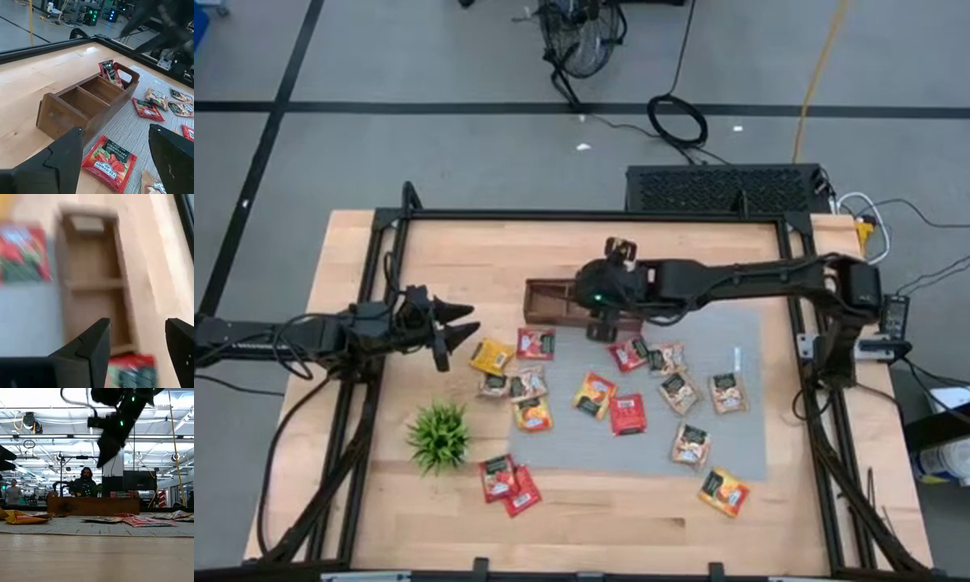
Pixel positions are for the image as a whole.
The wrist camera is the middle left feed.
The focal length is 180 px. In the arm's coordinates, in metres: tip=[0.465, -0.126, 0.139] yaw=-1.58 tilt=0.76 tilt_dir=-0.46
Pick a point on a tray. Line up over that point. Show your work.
Tray: pixel (92, 286)
Where the gripper would land: (88, 336)
Error right in the image ~ -0.011 m (measured in the arm's xy plane; from this camera angle, the point appears right of the landing spot)
Error up in the image ~ 0.051 m
Image right, in the arm's axes = (cos(yaw), sin(yaw)) = (cos(-1.58), sin(-1.58)) = (-0.009, -1.000)
Image up, in the arm's axes = (-sin(yaw), cos(yaw)) = (1.000, -0.009)
Move = error right * image right + error up * image up = -0.011 * (-0.009, -1.000) + 0.051 * (1.000, -0.009) = (0.051, 0.011) m
Goal = tip + move = (0.465, -0.126) + (0.051, 0.011) = (0.516, -0.115) m
Distance to move = sqrt(0.051**2 + 0.011**2) = 0.052 m
Already lined up (within 0.02 m)? 0.052 >= 0.02, so no
